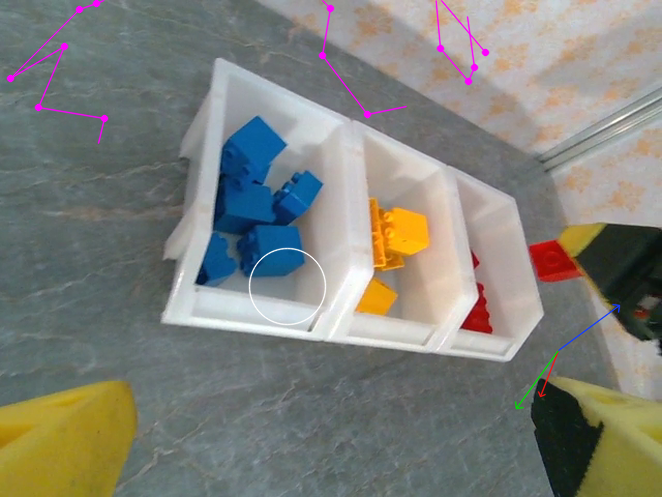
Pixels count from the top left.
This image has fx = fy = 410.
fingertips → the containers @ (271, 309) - 19.0 centimeters
